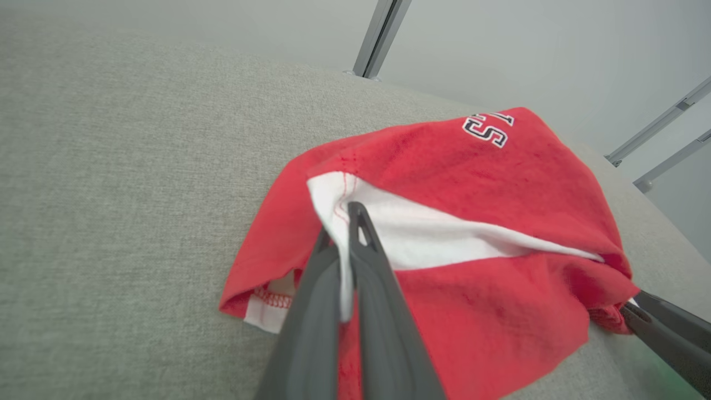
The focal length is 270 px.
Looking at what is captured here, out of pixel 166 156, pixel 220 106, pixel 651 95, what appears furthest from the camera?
pixel 651 95

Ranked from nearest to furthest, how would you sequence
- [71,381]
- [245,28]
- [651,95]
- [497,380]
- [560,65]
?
1. [71,381]
2. [497,380]
3. [245,28]
4. [560,65]
5. [651,95]

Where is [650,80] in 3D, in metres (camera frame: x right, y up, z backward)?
(0.877, 0.332, -0.765)

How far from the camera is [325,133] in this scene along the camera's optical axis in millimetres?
226

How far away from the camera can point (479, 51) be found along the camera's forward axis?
25.39 inches

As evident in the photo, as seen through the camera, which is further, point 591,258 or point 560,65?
point 560,65

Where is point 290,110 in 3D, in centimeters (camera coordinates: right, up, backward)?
(-5.5, 6.9, -23.2)

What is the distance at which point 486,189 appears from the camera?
0.147 m

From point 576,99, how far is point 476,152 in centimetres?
92.1

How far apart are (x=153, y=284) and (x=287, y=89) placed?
0.193 metres

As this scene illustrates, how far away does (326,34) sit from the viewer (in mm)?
559

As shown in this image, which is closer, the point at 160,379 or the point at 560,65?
the point at 160,379

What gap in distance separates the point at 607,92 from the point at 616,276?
91.4 centimetres

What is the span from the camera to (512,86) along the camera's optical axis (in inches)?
28.87

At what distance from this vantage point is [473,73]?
690 mm

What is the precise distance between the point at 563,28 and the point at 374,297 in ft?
2.778

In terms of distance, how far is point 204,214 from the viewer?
0.482 ft

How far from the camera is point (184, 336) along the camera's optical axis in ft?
0.368

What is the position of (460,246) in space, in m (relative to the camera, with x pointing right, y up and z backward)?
(0.056, -0.029, -0.145)

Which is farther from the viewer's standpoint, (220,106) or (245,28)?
(245,28)

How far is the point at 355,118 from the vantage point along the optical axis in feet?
0.841

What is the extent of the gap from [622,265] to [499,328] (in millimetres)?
109

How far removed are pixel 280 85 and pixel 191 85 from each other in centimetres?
7.5
